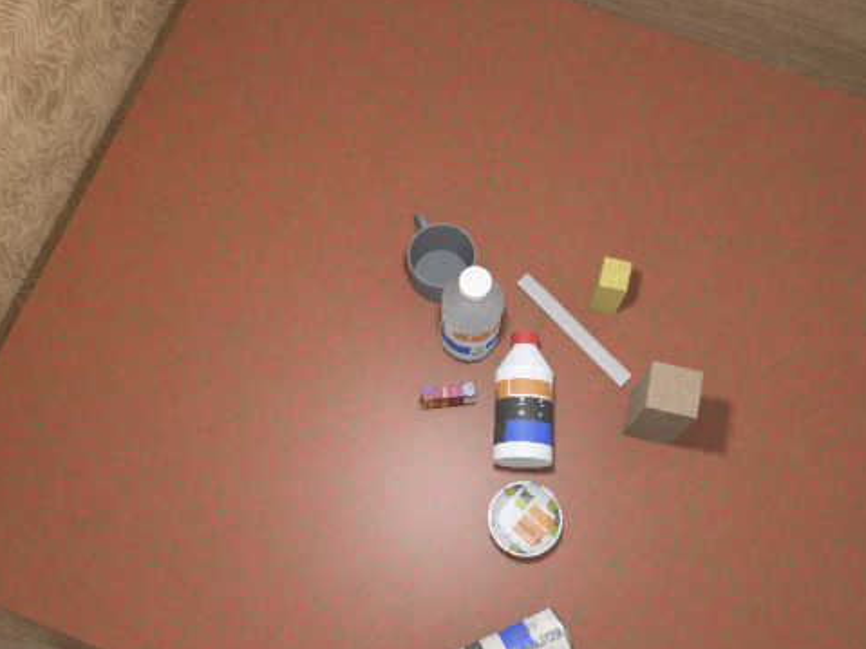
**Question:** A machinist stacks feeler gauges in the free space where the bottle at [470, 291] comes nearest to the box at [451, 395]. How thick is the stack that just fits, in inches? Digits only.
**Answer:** 1.3

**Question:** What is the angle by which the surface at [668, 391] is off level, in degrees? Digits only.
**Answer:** 0

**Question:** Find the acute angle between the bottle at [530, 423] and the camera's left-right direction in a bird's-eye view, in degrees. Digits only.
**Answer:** 87

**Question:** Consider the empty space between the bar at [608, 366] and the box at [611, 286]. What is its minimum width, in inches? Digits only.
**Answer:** 0.9

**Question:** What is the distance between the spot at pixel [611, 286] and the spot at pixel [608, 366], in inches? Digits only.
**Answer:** 3.9

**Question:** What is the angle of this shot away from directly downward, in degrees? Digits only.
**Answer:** 17

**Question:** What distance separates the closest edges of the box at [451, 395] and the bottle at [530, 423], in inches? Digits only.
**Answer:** 0.8

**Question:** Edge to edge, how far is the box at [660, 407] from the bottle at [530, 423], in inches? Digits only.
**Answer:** 3.1

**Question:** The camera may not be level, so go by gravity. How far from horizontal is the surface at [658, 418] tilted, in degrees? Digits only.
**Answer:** 89

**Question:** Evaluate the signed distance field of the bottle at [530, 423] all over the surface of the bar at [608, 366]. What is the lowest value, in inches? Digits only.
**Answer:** 1.5

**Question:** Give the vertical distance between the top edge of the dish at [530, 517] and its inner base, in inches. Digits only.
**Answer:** 0.7

